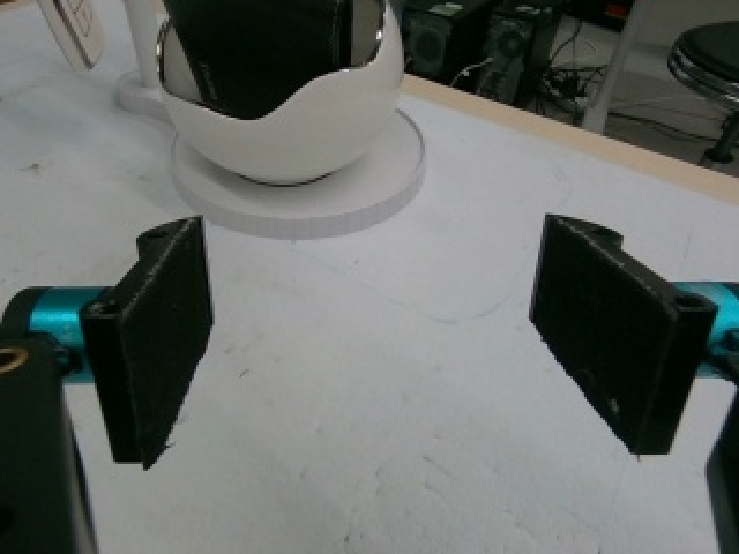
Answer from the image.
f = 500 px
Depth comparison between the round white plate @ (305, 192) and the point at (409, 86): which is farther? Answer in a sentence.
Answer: Between the round white plate @ (305, 192) and the point at (409, 86), the object deeper in the scene is the point at (409, 86).
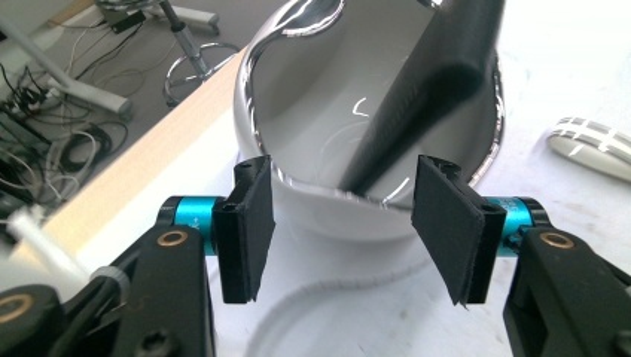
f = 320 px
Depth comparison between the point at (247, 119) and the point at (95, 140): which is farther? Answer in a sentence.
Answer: Between the point at (247, 119) and the point at (95, 140), the object deeper in the scene is the point at (95, 140).
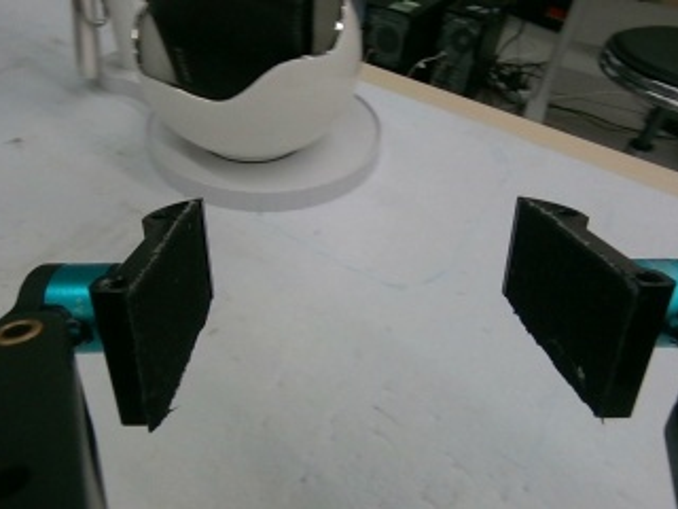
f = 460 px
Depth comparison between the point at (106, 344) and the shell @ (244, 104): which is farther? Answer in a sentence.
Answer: Between the point at (106, 344) and the shell @ (244, 104), the object deeper in the scene is the shell @ (244, 104).
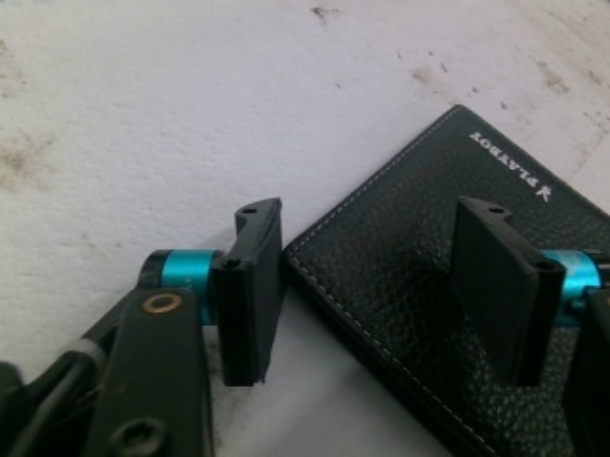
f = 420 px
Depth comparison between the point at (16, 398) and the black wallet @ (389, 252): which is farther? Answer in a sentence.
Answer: Between the point at (16, 398) and the black wallet @ (389, 252), the object deeper in the scene is the black wallet @ (389, 252).
